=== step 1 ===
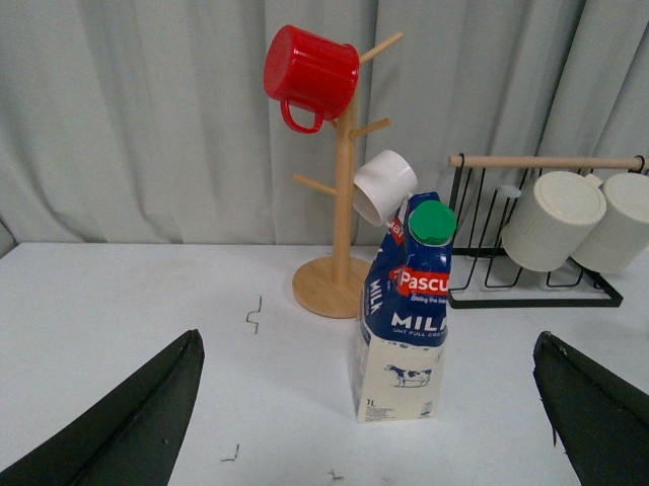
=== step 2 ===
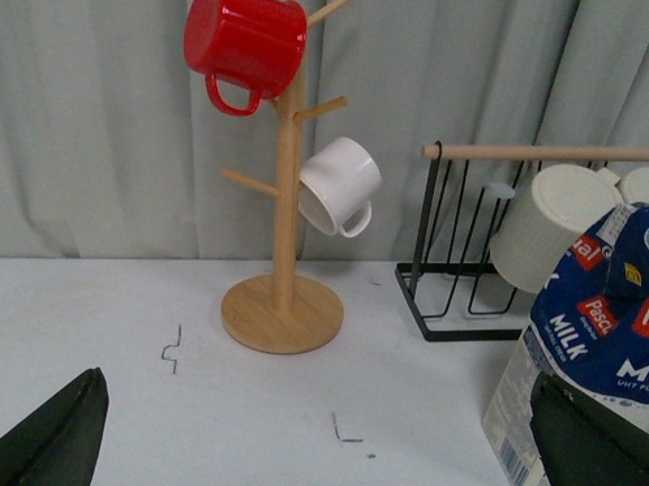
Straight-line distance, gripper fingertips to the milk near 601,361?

About 26.1 centimeters.

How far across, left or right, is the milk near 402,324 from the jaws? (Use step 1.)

Right by 4.8 centimeters.

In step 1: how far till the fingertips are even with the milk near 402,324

About 14.8 centimeters.

